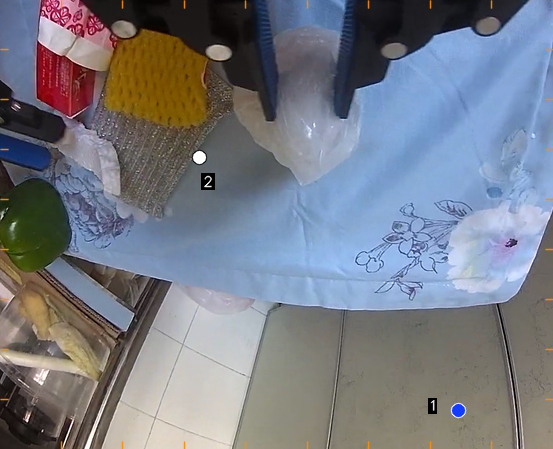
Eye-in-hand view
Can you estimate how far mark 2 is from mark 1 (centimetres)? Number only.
54
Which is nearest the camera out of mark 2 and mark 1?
mark 2
